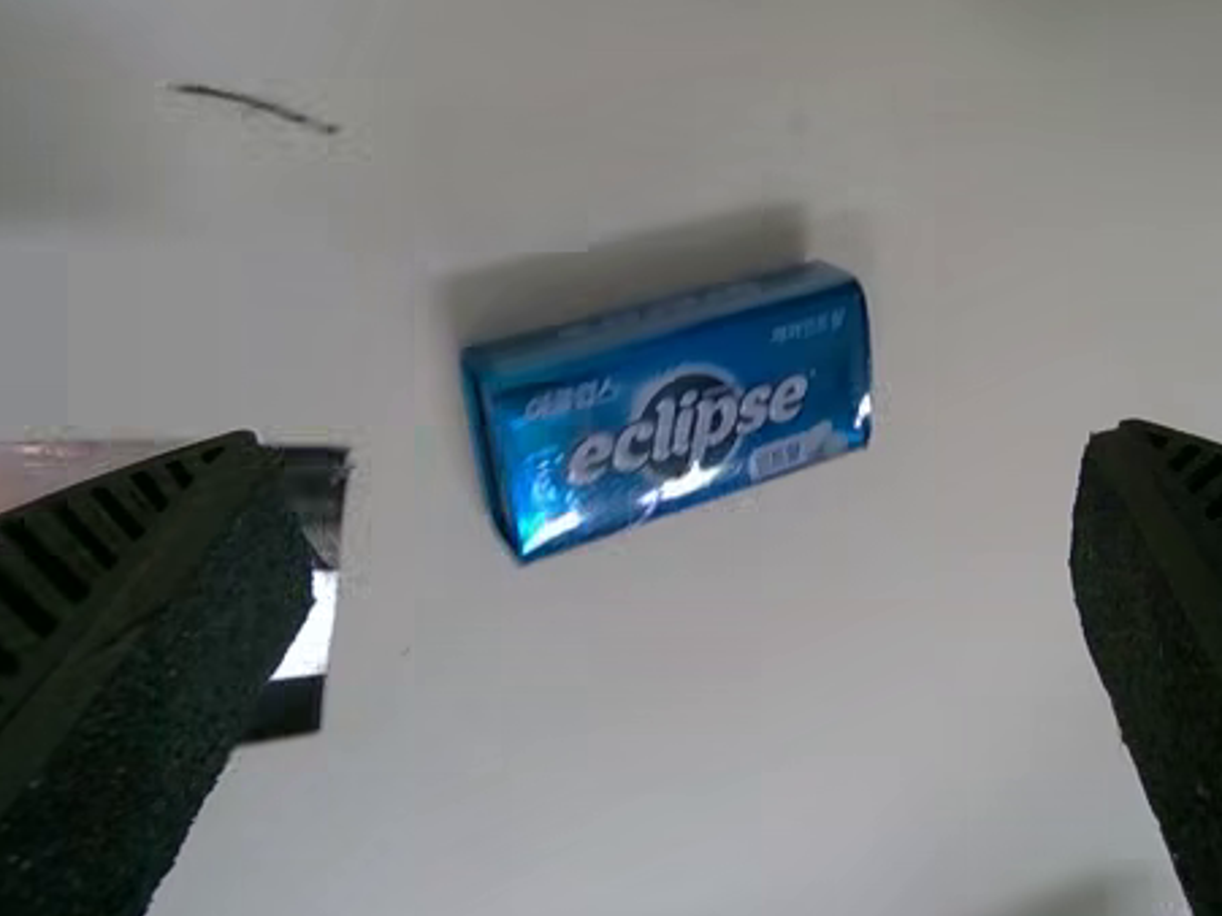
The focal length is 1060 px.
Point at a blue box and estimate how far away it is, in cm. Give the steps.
Location: (670, 410)
Endpoints: (652, 305), (700, 503)
Apparent size = √((700 - 652)² + (503 - 305)²) = 204 px
Actual size ≈ 3.6 cm
Depth = focal length × actual size / apparent size = 1060 × 3.6 / 204 = 18.7 cm
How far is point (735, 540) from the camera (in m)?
0.23
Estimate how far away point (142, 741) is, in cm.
8.4
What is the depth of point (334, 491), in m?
0.18
